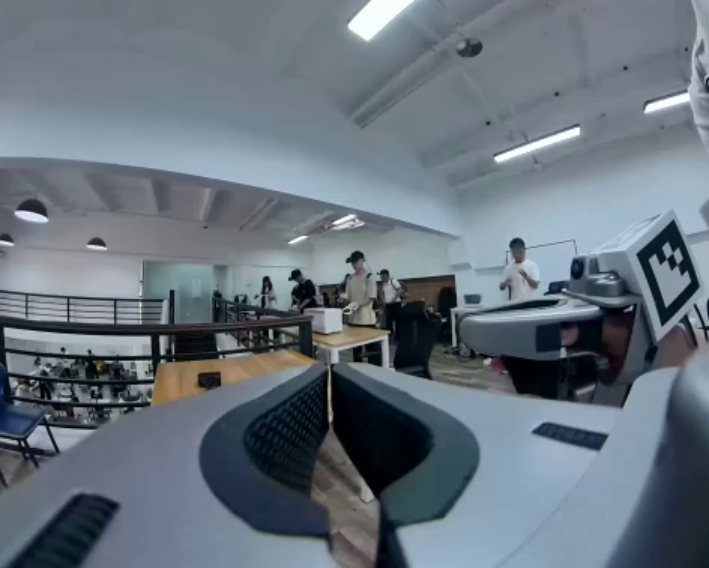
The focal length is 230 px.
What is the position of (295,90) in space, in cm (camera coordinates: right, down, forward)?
(-62.5, -220.8, 198.9)

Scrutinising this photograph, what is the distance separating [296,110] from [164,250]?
5.593 m

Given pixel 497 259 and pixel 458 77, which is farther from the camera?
pixel 497 259

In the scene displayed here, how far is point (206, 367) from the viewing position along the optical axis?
1.213 meters

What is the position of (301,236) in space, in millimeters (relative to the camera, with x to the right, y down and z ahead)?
(-1459, -1298, 6019)

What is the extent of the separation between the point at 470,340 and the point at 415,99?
10.714ft

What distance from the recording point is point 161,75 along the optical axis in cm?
105.7

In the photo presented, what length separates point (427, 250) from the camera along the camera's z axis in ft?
16.952

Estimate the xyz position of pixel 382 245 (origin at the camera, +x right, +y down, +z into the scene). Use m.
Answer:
(0.757, -1.019, 6.052)

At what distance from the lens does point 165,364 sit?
113.3 centimetres

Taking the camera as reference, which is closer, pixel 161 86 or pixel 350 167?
pixel 161 86

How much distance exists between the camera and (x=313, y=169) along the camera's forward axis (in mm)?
2125

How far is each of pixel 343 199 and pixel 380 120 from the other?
4.805ft

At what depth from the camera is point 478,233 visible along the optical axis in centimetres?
424.3

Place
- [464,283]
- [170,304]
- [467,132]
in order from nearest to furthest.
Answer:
[467,132], [464,283], [170,304]

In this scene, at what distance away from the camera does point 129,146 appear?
0.994 m

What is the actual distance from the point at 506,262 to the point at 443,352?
6.617ft

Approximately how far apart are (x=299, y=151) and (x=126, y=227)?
5.960 metres

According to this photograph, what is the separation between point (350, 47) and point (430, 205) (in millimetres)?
2613

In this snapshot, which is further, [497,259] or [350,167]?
[497,259]

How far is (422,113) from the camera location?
2.571 m

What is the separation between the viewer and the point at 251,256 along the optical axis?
609.1 cm

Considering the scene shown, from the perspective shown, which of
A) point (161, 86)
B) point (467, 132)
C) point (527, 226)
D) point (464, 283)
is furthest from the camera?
point (464, 283)
